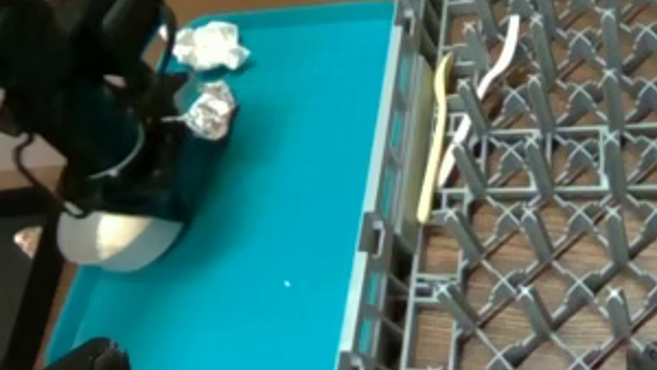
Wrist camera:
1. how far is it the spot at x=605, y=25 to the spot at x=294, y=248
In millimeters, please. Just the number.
314
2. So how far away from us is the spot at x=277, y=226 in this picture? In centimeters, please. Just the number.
64.0
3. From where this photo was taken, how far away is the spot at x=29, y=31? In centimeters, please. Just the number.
44.7
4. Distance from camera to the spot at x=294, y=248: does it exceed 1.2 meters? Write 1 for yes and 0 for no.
0
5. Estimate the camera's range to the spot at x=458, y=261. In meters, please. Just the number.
0.546
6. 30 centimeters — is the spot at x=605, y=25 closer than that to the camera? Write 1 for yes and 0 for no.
0
